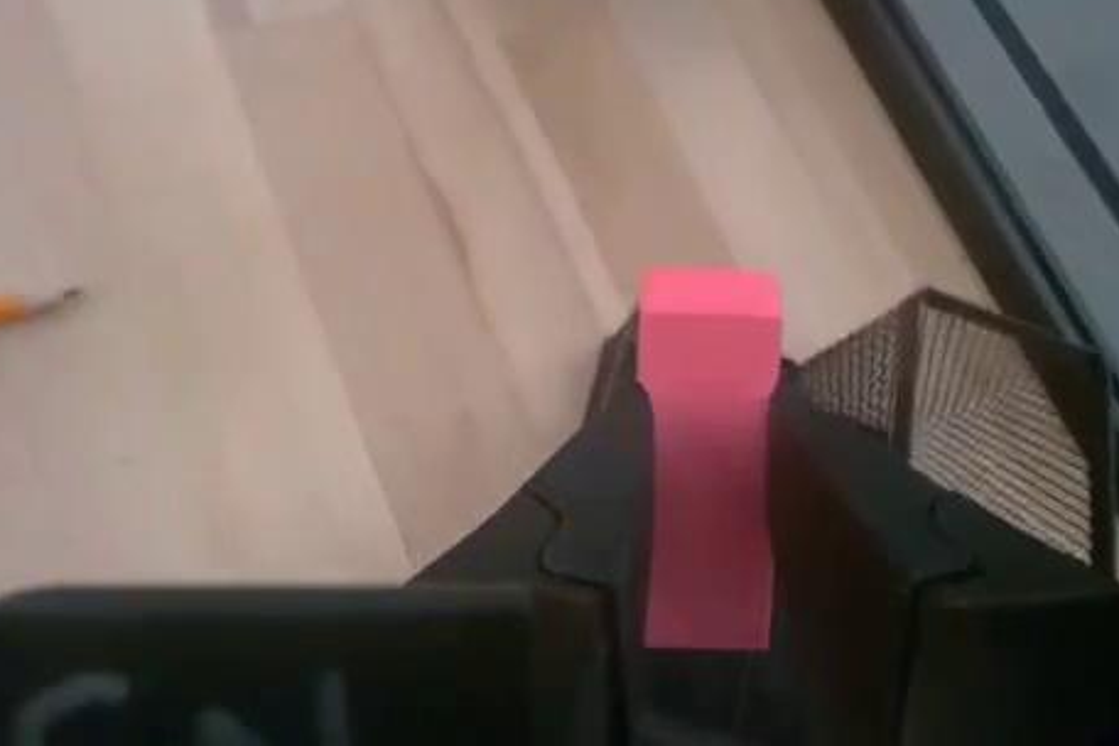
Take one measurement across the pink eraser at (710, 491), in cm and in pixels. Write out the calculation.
True size ≈ 5.0 cm
Opposite edges: (710, 271), (710, 649)
Apparent size = 649 − 271 = 378 px
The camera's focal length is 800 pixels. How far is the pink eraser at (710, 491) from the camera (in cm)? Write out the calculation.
Depth = focal length × true size / apparent size = 800 × 5.0 / 378 = 10.6 cm
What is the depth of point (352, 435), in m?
0.23
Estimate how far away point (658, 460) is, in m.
0.10
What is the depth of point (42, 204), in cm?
22.5
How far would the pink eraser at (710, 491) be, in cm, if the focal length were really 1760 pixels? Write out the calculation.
Depth = focal length × true size / apparent size = 1760 × 5.0 / 378 = 23.3 cm
